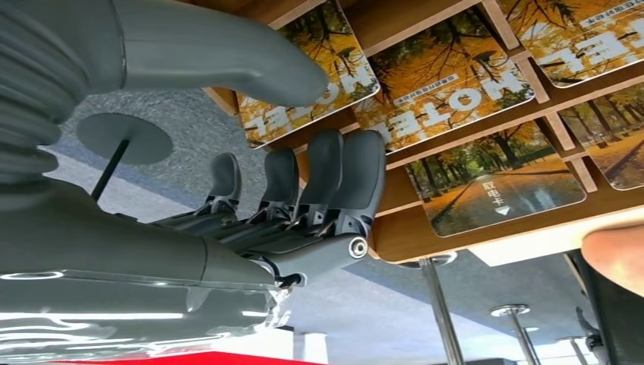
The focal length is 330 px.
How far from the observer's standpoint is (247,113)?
13.5 centimetres

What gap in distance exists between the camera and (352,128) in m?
0.13

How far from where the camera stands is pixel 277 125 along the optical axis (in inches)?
5.00
